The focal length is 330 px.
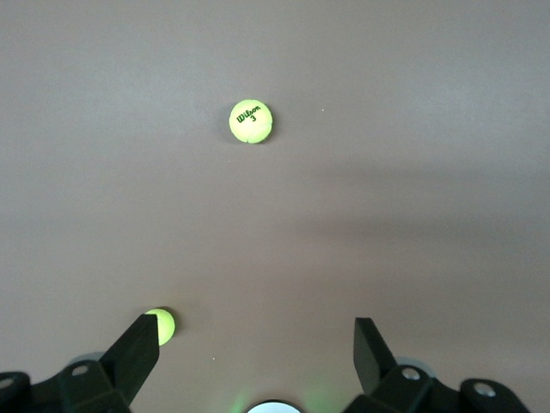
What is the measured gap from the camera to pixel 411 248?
24.56 inches

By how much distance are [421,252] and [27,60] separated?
2.512ft

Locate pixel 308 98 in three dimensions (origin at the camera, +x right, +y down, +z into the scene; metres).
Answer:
(0.051, -0.189, 0.564)

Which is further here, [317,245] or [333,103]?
[317,245]

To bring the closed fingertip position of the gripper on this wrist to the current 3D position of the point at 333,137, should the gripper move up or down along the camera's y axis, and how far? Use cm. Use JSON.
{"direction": "up", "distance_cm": 18.9}

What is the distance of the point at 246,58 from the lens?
1.803ft

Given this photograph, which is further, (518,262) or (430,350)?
(430,350)

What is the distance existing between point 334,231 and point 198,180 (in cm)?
26.6

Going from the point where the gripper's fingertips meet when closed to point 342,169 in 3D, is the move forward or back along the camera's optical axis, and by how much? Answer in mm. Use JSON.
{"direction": "forward", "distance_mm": 427}

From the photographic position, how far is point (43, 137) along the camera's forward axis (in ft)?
1.901

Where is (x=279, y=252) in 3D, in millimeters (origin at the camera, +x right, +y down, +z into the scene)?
(4, 79, 627)

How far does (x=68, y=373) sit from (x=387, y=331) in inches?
25.86

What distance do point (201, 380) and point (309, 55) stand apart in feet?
2.175

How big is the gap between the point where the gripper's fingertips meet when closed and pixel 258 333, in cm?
53.5

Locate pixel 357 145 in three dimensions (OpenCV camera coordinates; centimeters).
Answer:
(14.0, -11.2, 58.1)

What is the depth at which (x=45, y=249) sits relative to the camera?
62.7 centimetres

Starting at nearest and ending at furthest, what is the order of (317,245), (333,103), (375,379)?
(375,379), (333,103), (317,245)

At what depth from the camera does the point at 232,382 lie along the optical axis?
69.3 centimetres

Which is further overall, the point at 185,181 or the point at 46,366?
the point at 46,366

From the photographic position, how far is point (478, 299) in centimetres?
64.7

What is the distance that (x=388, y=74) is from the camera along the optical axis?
554 millimetres

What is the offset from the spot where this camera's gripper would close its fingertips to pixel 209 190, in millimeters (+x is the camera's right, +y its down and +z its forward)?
(-113, -98, 436)

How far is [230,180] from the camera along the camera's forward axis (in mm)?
596

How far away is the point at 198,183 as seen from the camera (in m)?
0.597

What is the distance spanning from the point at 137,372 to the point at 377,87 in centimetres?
55.3

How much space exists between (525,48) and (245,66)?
46.2 centimetres

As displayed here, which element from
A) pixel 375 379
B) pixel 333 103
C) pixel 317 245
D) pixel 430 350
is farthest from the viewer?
pixel 430 350
